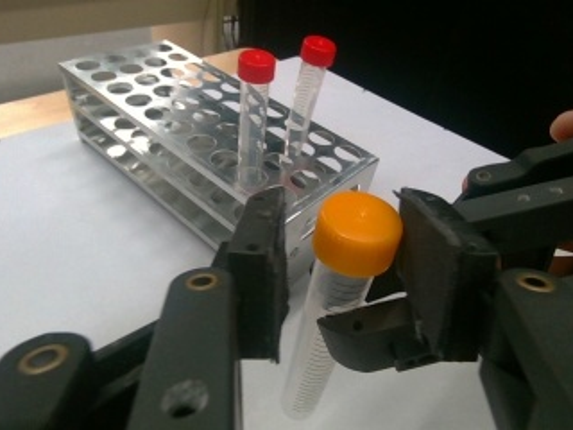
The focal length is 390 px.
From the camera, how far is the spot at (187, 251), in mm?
283mm
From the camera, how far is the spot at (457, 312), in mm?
73mm
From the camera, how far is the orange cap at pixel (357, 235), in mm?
91mm
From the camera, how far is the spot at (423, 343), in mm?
102mm
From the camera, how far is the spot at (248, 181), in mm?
230mm
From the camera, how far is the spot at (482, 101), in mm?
988mm
